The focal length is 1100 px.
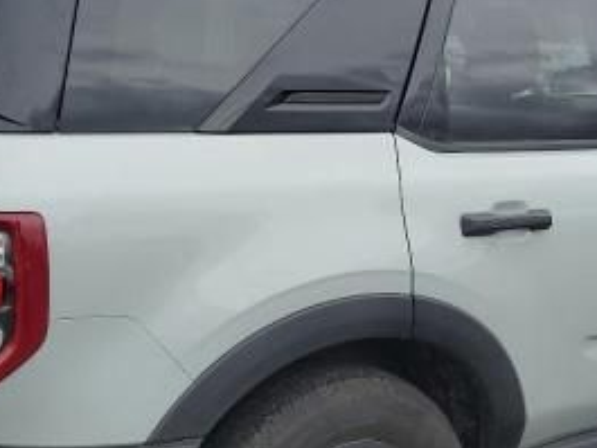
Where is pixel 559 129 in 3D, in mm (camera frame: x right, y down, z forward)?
(698, -252, 2916)

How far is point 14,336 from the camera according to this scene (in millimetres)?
2109

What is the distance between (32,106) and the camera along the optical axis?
2197 mm

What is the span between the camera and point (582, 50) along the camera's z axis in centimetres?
301

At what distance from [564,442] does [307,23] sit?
1346 millimetres

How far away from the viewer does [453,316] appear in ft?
8.48

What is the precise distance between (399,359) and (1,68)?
46.0 inches

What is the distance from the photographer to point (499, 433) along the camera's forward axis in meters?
2.80

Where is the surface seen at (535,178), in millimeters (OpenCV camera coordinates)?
(596, -113, 2753)

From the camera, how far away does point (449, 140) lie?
2680 mm

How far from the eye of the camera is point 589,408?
2.97m

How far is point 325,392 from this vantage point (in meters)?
2.45

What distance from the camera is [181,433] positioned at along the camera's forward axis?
2250 mm

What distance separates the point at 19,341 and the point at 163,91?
0.59m

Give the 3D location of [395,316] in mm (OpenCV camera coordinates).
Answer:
(220, 210, 2486)

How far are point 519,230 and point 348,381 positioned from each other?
0.58 m
